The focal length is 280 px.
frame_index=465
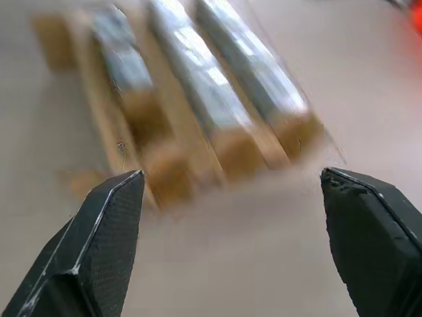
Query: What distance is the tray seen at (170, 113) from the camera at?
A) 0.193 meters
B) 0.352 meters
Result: A
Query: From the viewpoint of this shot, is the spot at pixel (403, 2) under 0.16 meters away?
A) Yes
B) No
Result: B
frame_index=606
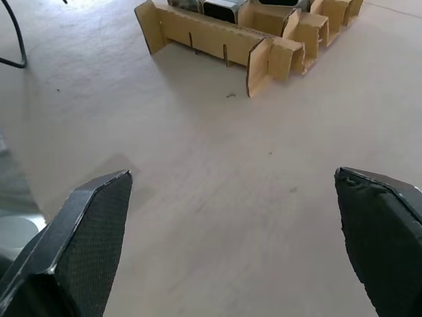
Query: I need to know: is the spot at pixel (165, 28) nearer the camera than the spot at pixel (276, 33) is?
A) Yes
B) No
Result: B
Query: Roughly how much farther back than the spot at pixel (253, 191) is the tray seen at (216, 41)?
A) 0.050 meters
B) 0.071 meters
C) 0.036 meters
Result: B
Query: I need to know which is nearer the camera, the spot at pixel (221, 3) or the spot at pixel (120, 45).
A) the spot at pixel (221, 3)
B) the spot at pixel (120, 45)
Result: A
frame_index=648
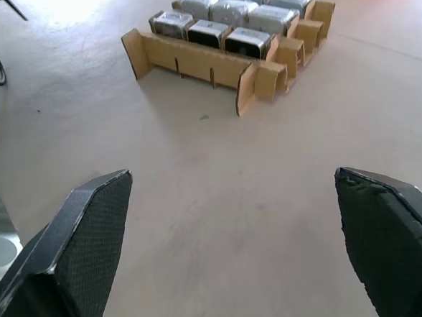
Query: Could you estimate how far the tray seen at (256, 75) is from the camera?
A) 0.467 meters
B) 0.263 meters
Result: B
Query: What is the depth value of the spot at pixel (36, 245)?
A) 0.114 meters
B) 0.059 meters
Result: B
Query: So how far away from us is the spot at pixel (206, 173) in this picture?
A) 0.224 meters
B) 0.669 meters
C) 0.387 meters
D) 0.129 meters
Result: A
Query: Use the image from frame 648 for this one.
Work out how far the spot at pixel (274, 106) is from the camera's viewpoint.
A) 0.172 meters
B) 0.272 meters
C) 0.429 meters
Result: B
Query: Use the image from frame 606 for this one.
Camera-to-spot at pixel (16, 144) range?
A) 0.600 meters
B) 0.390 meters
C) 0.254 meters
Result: C
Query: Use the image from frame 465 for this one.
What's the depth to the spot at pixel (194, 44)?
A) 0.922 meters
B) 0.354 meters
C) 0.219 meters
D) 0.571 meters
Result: C
